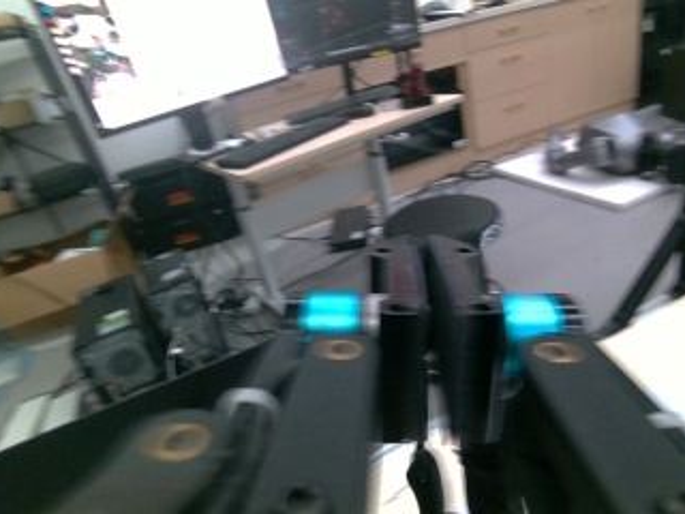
(1) Need depth of the spot at pixel (459, 41) from the camera.
A. 4.14 metres
B. 2.45 metres
C. 7.00 metres
D. 1.45 metres
Solution: B
(2) Need depth of the spot at pixel (236, 234) from the camera.
A. 2.64 metres
B. 5.18 metres
Solution: A
(3) Need depth of the spot at pixel (489, 251) from the camera.
A. 1.87 metres
B. 0.18 metres
C. 0.85 metres
D. 0.39 metres
Solution: A
(4) Need depth of the spot at pixel (63, 176) from the camera.
A. 2.40 metres
B. 8.03 metres
C. 4.39 metres
D. 1.31 metres
Solution: A
